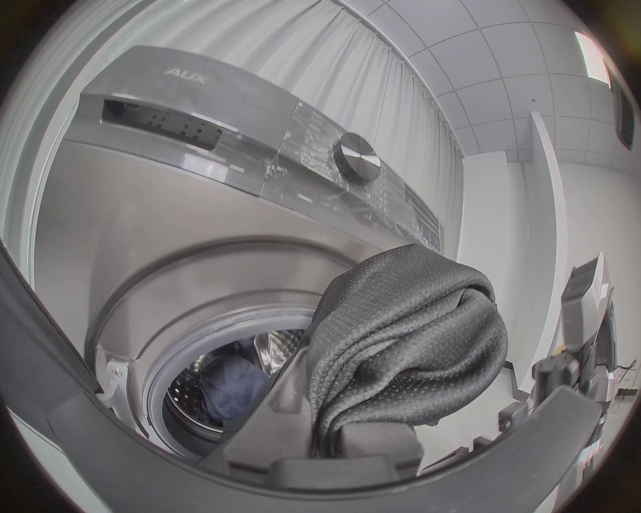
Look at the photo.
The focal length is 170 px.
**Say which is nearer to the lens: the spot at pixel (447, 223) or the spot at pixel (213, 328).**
the spot at pixel (213, 328)

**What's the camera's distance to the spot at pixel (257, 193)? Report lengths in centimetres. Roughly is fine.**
13 centimeters

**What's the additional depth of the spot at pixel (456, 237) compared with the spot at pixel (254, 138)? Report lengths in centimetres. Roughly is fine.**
189 centimeters

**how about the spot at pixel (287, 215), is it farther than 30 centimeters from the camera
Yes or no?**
no

